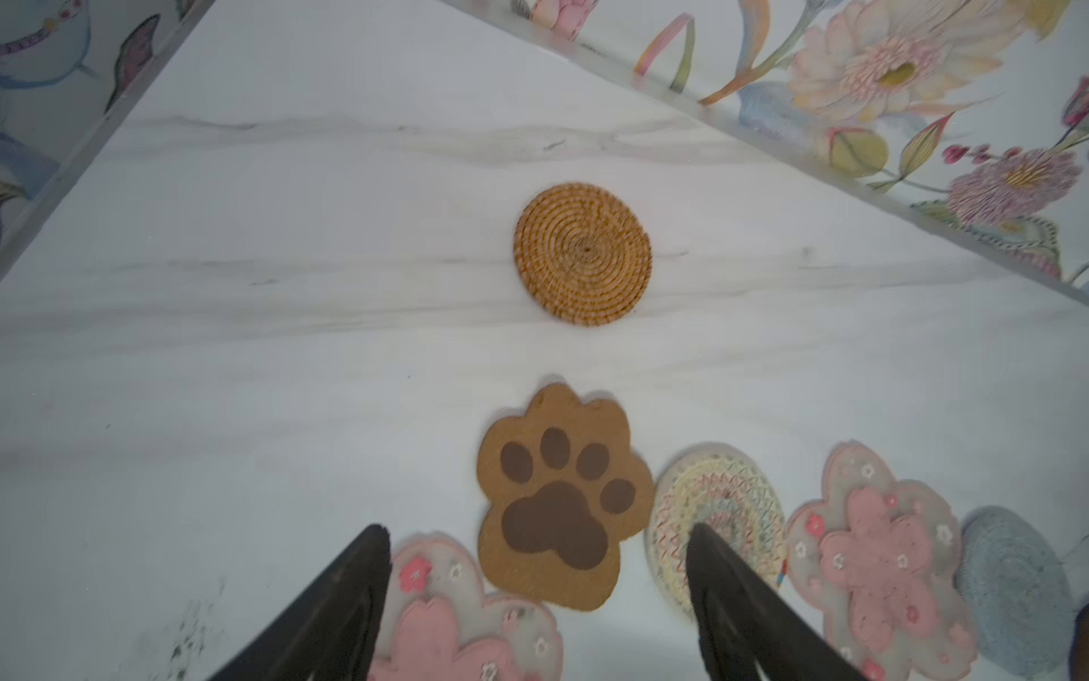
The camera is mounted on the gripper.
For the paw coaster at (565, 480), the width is 11.5 centimetres.
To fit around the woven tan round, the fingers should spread 10.6 centimetres.
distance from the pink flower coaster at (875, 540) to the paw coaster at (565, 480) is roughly 24.1 centimetres
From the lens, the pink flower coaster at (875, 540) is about 28.1 centimetres away.
